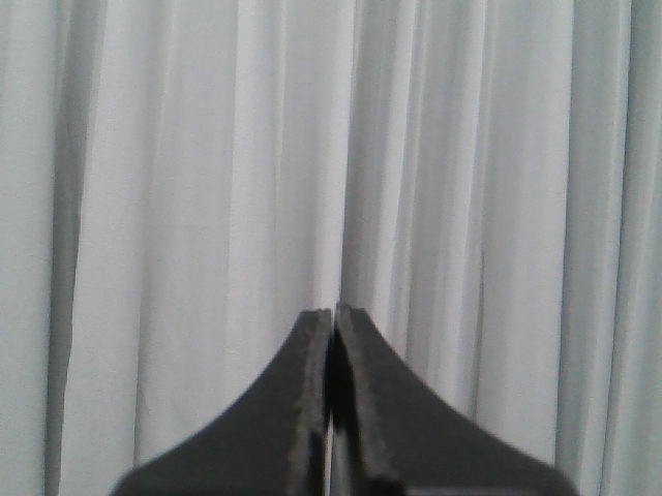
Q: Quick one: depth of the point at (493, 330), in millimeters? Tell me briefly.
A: Roughly 737 millimeters from the viewpoint.
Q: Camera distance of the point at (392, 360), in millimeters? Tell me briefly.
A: Roughly 94 millimeters from the viewpoint.
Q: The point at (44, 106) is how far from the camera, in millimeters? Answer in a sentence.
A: It's roughly 612 millimeters from the lens.
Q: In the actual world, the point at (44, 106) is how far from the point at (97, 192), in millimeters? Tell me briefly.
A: 121 millimeters
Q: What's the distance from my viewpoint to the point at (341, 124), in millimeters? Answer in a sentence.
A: I'd estimate 676 millimeters.
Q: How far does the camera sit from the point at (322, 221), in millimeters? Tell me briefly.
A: 673 millimeters, roughly.
